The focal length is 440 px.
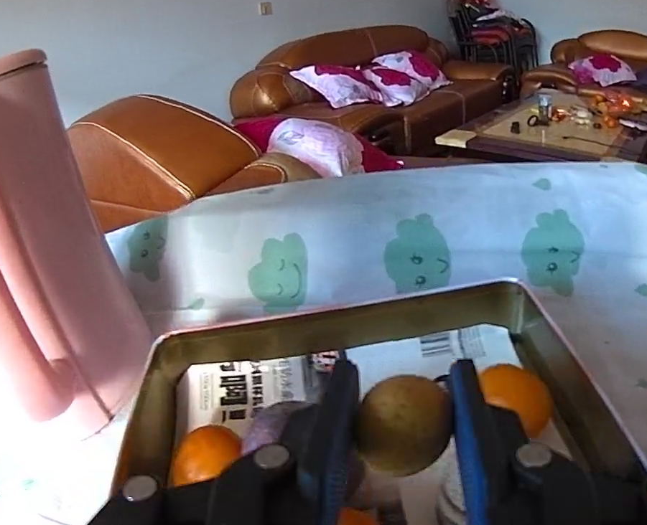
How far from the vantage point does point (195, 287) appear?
328 millimetres

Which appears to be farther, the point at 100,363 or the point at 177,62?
the point at 177,62

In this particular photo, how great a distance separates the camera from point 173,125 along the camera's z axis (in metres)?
1.127

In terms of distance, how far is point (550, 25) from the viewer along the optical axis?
3.389 m

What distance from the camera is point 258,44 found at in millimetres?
2560

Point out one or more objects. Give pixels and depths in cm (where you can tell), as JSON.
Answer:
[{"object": "green-brown pear", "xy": [403, 424], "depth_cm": 10.1}, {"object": "coffee table", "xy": [554, 132], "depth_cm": 156.0}, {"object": "purple fruit", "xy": [271, 422]}, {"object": "pink tin box", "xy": [567, 354], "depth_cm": 16.8}, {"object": "pink kettle", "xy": [7, 239]}]

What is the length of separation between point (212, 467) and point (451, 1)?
15.307 feet

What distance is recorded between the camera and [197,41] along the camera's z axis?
226.2cm

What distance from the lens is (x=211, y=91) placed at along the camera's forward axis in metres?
2.441

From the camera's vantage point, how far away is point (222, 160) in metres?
1.105

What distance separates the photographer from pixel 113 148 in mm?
1101

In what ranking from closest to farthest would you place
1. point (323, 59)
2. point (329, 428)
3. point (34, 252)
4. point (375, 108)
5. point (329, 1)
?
1. point (329, 428)
2. point (34, 252)
3. point (375, 108)
4. point (323, 59)
5. point (329, 1)

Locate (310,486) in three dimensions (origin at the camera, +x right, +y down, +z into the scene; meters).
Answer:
(-0.004, 0.042, 0.076)

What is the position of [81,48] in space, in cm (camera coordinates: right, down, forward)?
(-127.4, -105.0, 178.8)

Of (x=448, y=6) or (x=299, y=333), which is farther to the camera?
(x=448, y=6)

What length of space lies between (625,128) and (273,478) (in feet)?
6.876

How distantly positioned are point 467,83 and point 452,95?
1.348 feet

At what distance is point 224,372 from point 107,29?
7.596 ft
